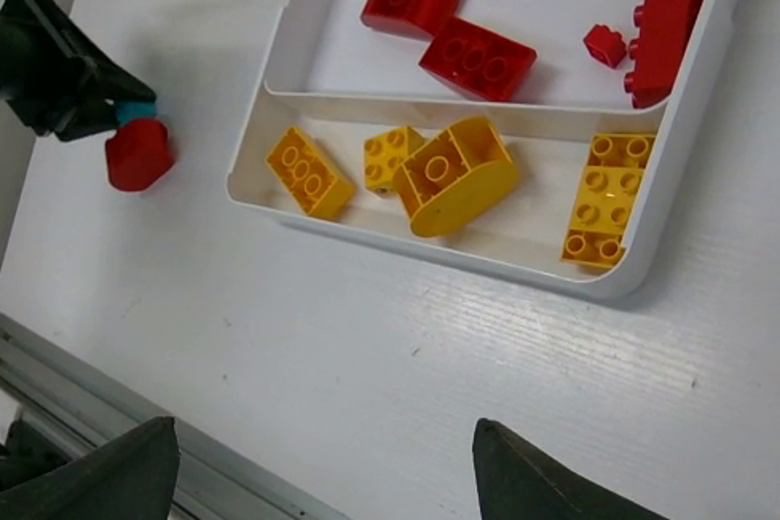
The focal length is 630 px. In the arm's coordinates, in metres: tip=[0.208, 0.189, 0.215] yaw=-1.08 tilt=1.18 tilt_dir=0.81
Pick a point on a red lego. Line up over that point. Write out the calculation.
Red lego: pixel (469, 58)
Going straight down, the gripper lands at: (587, 457)
Offset right in the picture ~ -0.038 m
Offset up in the picture ~ 0.214 m
Picture right, in the arm's axes = (cos(yaw), sin(yaw)) = (cos(-1.08), sin(-1.08)) = (0.471, -0.882)
Picture up, in the arm's axes = (-sin(yaw), cos(yaw)) = (0.882, 0.471)
Move = offset right * picture right + offset up * picture up = -0.038 * (0.471, -0.882) + 0.214 * (0.882, 0.471) = (0.171, 0.134) m
Goal = tip + move = (0.208, 0.189) + (0.171, 0.134) = (0.379, 0.323) m
Length of the move = sqrt(0.171**2 + 0.134**2) = 0.217 m
Lined up already (within 0.02 m)? 0.217 >= 0.02, so no
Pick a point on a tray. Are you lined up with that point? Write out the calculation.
Tray: pixel (345, 82)
Going straight down, the gripper lands at: (587, 457)
Offset right in the picture ~ -0.137 m
Offset up in the picture ~ 0.250 m
Picture right, in the arm's axes = (cos(yaw), sin(yaw)) = (cos(-1.08), sin(-1.08)) = (0.471, -0.882)
Picture up, in the arm's axes = (-sin(yaw), cos(yaw)) = (0.882, 0.471)
Move = offset right * picture right + offset up * picture up = -0.137 * (0.471, -0.882) + 0.250 * (0.882, 0.471) = (0.156, 0.239) m
Goal = tip + move = (0.208, 0.189) + (0.156, 0.239) = (0.364, 0.428) m
Length of the move = sqrt(0.156**2 + 0.239**2) = 0.285 m
Lined up (within 0.02 m)? 0.285 >= 0.02, so no
